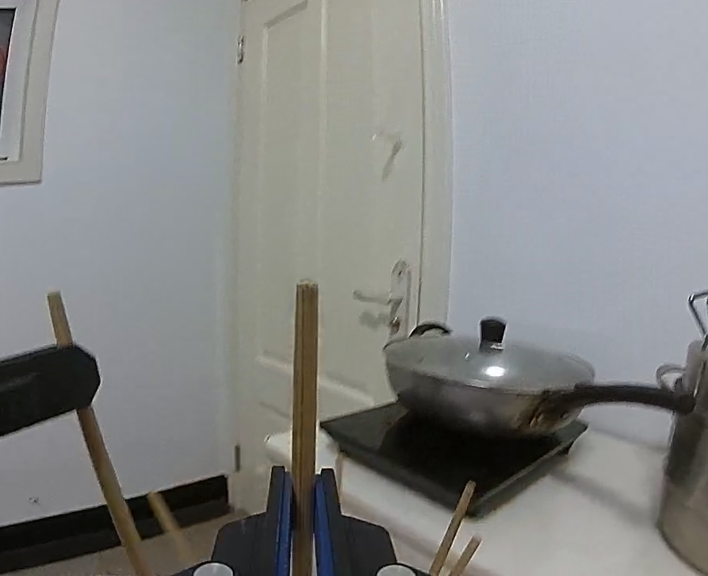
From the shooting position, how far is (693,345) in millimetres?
481

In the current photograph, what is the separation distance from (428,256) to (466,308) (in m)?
0.145

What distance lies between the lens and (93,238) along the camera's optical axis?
4.734ft

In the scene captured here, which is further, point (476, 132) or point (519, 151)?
point (476, 132)

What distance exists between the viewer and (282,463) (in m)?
0.660

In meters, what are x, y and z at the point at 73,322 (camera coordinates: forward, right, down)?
(1.416, -0.909, 0.090)

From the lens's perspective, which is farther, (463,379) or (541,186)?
(541,186)

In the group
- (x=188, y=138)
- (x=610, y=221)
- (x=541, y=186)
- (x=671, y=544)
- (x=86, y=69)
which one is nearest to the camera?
(x=671, y=544)

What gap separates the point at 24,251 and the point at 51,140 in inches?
14.76

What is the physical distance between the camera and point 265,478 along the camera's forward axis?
1634 millimetres

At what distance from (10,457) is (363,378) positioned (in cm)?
120.5

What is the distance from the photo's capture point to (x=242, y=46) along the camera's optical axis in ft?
5.323

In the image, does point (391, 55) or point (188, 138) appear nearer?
point (391, 55)

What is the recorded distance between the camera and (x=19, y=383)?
0.097m

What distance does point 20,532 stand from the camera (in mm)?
1264

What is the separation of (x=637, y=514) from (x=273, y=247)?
1.259 metres

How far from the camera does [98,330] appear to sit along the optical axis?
4.841 feet

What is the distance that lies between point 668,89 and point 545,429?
2.015 ft

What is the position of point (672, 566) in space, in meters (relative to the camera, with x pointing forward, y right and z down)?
(0.387, 0.361, 0.279)

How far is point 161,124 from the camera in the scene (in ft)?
5.115

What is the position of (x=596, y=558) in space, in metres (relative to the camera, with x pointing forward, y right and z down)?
(0.419, 0.269, 0.272)

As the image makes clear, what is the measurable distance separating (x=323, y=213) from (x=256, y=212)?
0.344 m

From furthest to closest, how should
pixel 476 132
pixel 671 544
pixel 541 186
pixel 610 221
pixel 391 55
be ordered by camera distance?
pixel 391 55 → pixel 476 132 → pixel 541 186 → pixel 610 221 → pixel 671 544
